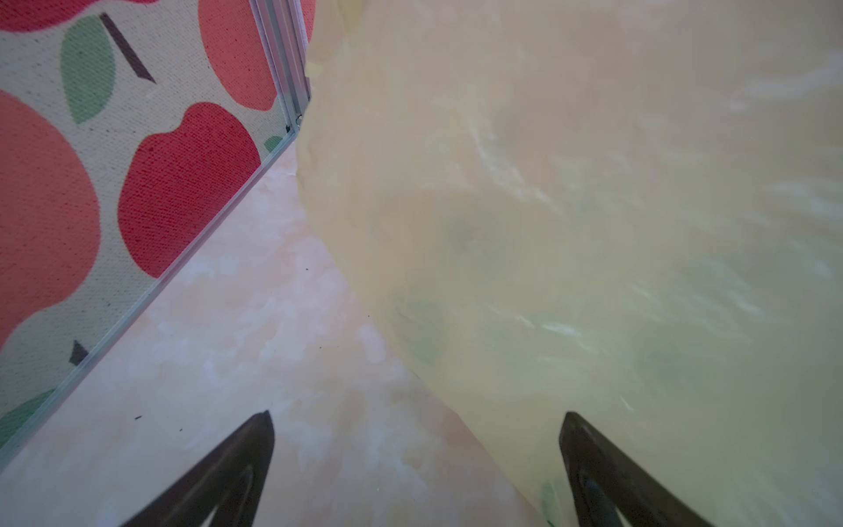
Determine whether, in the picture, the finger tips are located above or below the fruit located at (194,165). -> Below
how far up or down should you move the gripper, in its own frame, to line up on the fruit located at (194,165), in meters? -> Up: 0.03 m
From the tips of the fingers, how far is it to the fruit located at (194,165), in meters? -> Approx. 0.32 m
